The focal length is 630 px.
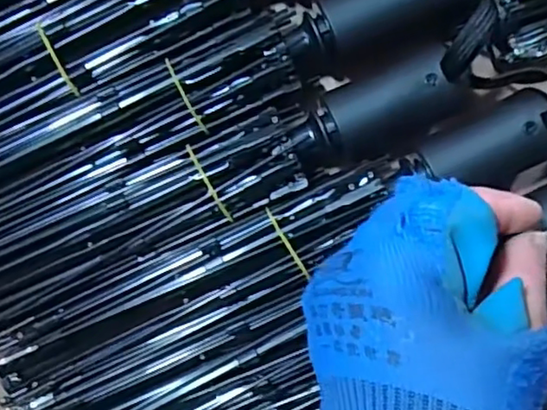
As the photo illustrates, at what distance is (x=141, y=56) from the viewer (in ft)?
0.903

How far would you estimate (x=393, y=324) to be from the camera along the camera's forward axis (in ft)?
0.637

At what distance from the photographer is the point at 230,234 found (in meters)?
0.280

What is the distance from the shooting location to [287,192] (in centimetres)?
27.9

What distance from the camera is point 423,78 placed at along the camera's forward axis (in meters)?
0.268

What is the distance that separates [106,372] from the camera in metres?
0.276

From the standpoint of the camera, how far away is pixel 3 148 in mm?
275

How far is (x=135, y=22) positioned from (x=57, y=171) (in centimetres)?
7.5

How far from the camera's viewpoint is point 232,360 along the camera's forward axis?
273 mm

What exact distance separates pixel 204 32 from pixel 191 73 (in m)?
0.023

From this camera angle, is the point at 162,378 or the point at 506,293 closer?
the point at 506,293

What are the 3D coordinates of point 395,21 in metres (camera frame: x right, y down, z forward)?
(0.052, -0.079, 0.275)

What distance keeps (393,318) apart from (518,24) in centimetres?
15.9

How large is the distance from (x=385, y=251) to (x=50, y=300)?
0.524 feet

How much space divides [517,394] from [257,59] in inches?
6.49

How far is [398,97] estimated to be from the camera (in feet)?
0.878

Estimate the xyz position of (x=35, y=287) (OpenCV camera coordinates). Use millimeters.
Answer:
(-109, 38, 282)

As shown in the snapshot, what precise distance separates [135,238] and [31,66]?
0.292 feet

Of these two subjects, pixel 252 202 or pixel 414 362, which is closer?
pixel 414 362

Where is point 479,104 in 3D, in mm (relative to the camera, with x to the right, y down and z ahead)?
(96, -47, 301)
